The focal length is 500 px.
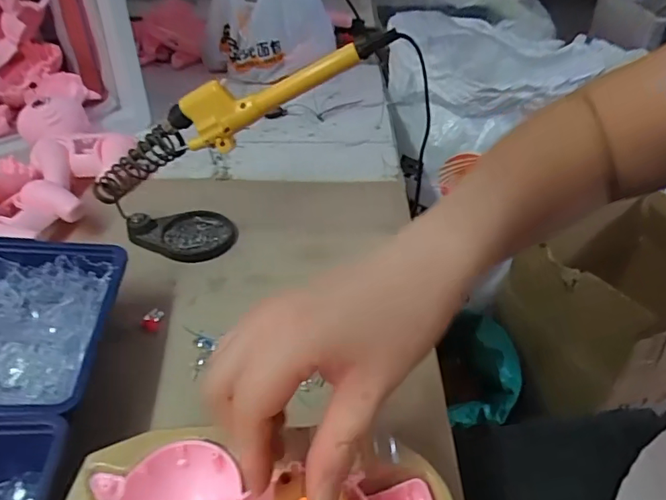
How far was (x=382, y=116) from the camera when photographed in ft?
2.23

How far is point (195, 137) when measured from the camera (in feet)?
1.34

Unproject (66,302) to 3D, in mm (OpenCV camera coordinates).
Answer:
(-183, 36, 345)

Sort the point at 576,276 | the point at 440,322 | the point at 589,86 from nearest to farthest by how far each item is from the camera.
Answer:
the point at 440,322 < the point at 589,86 < the point at 576,276

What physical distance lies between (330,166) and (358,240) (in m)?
0.18

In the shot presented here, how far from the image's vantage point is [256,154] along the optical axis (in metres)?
0.61

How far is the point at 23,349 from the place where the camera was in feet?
1.08

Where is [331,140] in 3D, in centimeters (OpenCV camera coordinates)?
(-0.2, -13.5, 62.0)

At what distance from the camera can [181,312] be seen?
39.1 cm

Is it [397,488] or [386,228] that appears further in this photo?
[386,228]

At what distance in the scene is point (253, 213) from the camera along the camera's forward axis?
499 mm

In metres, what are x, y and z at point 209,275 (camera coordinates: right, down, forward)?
(-0.104, 0.021, 0.425)

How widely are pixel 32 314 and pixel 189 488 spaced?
17.6 cm

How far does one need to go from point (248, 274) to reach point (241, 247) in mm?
40

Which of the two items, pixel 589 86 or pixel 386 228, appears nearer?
pixel 589 86

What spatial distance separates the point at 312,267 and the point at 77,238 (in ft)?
0.74

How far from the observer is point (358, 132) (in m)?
0.64

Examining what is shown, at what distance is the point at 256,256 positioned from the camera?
45.0 centimetres

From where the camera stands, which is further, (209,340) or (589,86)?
(209,340)

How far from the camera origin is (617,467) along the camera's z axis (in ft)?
1.28

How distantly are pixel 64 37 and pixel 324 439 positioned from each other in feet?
2.35

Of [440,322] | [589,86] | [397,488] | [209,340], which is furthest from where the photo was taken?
[209,340]

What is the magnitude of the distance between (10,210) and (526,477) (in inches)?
19.72
